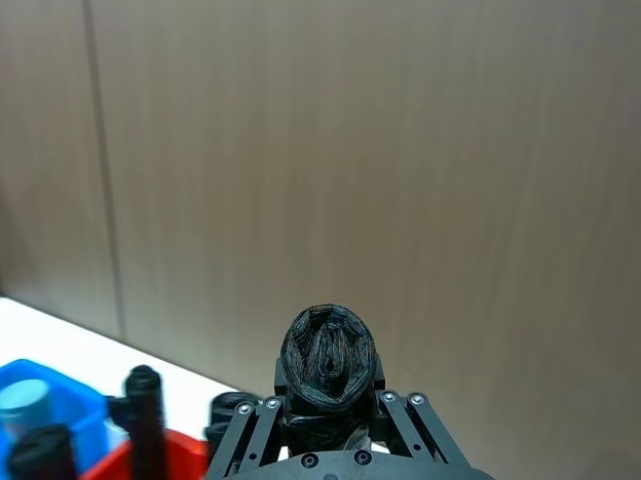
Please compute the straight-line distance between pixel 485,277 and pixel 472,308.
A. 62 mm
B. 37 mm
B.

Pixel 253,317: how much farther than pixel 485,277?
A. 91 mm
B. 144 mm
B.

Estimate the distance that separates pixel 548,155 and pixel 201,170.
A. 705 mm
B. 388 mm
B.

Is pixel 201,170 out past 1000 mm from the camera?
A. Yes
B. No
B.

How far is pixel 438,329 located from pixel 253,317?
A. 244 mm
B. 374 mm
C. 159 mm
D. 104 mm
A.

